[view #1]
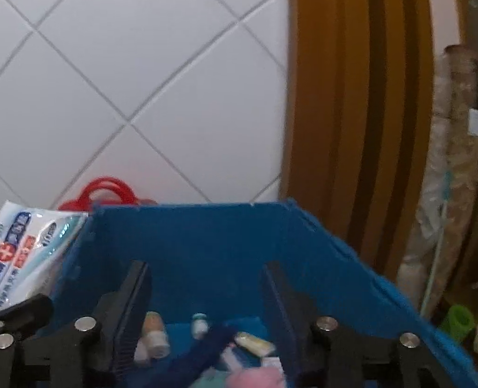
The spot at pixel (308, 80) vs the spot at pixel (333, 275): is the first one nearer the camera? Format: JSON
{"result": false}
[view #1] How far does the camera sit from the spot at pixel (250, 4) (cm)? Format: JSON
{"result_cm": 67.3}
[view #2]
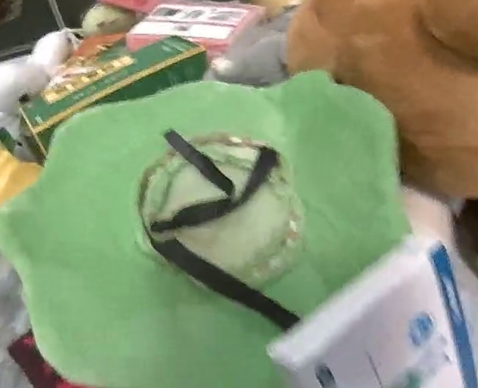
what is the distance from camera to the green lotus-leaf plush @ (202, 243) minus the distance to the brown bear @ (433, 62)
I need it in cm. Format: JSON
{"result_cm": 2.8}
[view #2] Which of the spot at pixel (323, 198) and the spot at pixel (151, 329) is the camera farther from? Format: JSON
{"result": "spot at pixel (323, 198)"}
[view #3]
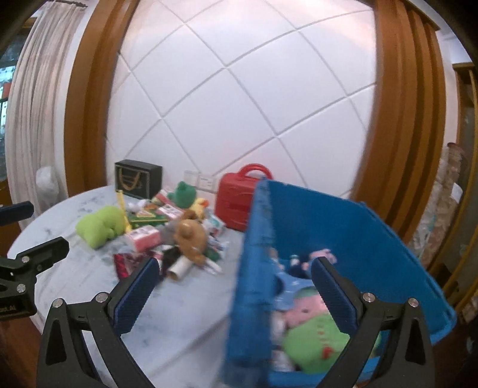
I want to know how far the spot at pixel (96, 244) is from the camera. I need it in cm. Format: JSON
{"result_cm": 47.6}
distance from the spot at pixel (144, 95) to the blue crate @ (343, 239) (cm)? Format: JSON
{"result_cm": 116.5}
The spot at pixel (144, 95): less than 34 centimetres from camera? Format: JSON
{"result": false}
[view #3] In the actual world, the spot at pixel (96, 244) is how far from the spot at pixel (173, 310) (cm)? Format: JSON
{"result_cm": 34.4}
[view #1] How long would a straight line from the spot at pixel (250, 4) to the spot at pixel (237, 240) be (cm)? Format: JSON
{"result_cm": 62.4}
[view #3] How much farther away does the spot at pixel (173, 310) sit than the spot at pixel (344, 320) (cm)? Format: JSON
{"result_cm": 33.3}
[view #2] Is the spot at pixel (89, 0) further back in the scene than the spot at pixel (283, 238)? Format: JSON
{"result": true}
